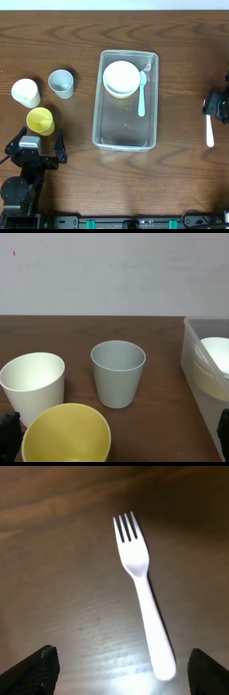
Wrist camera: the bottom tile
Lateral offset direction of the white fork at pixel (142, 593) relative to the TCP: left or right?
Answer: right
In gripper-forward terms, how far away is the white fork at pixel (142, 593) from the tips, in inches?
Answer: approx. 4.5in
